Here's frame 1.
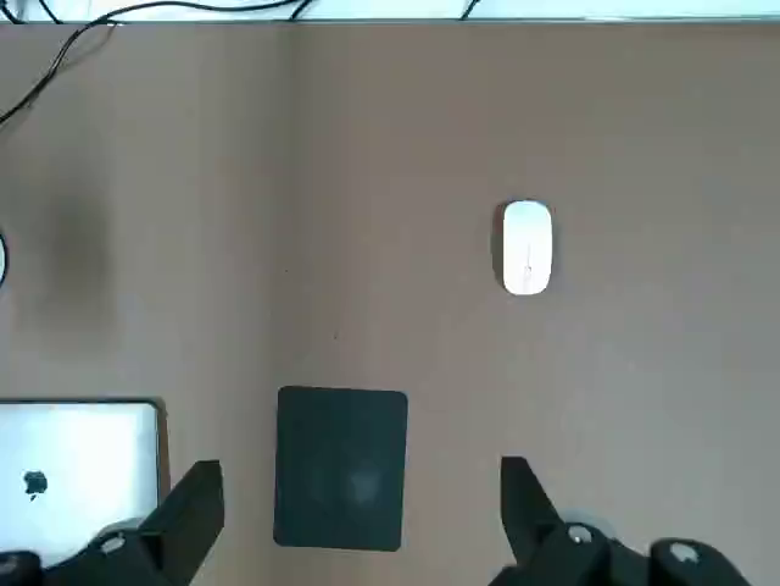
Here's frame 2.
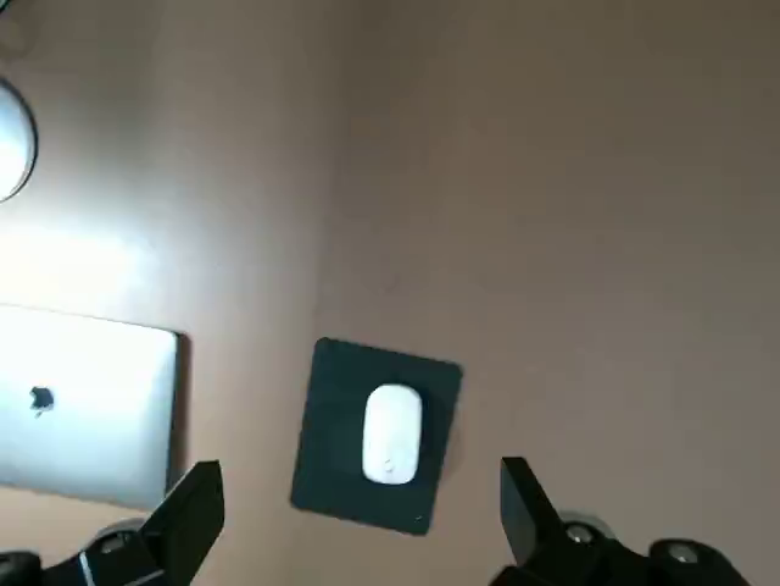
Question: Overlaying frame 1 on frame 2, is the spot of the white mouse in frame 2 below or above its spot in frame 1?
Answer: below

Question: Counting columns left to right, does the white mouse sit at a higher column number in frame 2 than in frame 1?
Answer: no

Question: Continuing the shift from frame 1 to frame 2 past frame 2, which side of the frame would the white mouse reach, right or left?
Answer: left

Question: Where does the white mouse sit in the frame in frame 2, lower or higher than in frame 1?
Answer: lower

